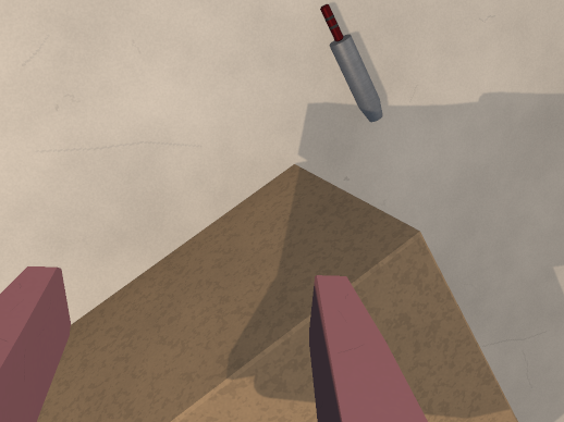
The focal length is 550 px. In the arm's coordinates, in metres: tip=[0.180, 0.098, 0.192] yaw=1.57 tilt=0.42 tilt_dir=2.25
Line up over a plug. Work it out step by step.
Plug: at (353, 69)
Going straight down, the gripper lands at: (125, 172)
Error right in the picture ≈ 0.083 m
Error up in the picture ≈ 0.038 m
Picture right, in the arm's axes = (cos(yaw), sin(yaw)) = (cos(1.57), sin(1.57)) = (0.001, 1.000)
Picture up, in the arm's axes = (-sin(yaw), cos(yaw)) = (-1.000, 0.001)
Move = error right × picture right + error up × picture up = 0.083 × (0.001, 1.000) + 0.038 × (-1.000, 0.001) = (-0.038, 0.083) m
Target = tip + move = (0.180, 0.098) + (-0.038, 0.083) = (0.142, 0.181) m
Length of the move = √((-0.038)² + 0.083²) = 0.091 m
Already lined up (within 0.02 m)? 0.091 ≥ 0.02, so no
